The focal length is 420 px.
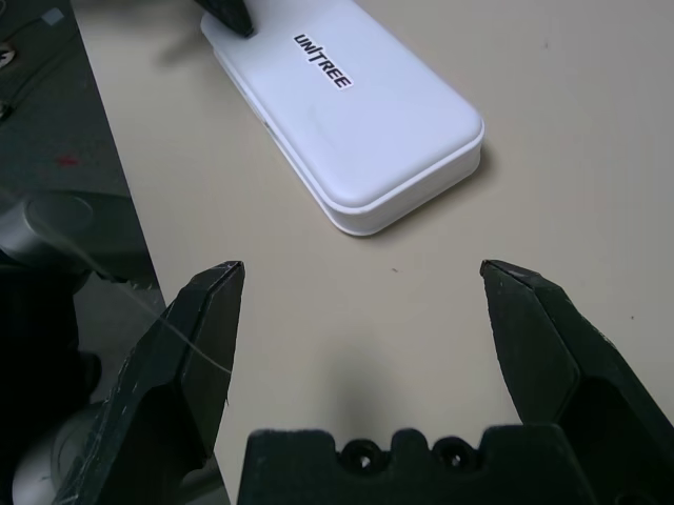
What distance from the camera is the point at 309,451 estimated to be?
62mm

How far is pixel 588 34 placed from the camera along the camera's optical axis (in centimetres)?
22.6

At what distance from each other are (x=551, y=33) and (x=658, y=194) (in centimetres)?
11.4

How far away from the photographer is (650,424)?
0.066m

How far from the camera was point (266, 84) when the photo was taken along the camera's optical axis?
221 millimetres

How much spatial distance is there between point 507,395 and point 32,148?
1.791 metres

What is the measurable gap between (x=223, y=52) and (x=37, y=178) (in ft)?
4.881

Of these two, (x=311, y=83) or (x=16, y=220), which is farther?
(x=16, y=220)

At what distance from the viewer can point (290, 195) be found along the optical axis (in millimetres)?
211

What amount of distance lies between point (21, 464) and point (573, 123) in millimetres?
436

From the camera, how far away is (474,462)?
0.199 ft

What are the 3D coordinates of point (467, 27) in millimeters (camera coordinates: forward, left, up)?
(243, -81, 134)

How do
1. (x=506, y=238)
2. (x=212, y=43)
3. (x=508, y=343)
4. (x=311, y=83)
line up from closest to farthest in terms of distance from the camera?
(x=508, y=343)
(x=506, y=238)
(x=311, y=83)
(x=212, y=43)

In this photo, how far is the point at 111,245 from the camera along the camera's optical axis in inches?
16.09

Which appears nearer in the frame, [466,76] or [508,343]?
[508,343]

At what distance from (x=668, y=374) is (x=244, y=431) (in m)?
0.159

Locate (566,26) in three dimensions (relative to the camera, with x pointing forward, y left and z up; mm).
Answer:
(231, -133, 128)

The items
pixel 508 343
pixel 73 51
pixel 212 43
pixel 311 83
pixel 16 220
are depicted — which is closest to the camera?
pixel 508 343

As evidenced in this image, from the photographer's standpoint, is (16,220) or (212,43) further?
(16,220)

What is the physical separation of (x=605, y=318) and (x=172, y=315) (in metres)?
0.158

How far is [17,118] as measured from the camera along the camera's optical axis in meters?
1.565

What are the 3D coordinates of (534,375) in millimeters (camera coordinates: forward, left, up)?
(91, -45, -27)

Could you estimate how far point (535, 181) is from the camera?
0.624 feet
